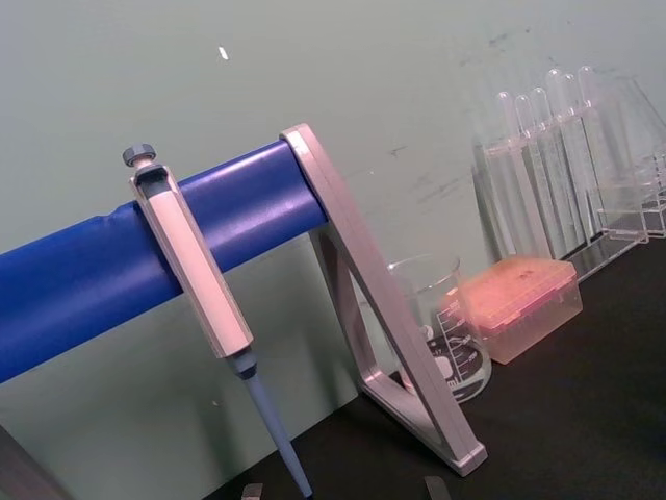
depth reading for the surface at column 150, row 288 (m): 0.256
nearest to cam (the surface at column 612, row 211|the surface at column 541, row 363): surface at column 541, row 363
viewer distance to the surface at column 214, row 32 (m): 0.404
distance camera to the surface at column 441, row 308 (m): 0.370
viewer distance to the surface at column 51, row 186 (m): 0.359
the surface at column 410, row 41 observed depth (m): 0.494
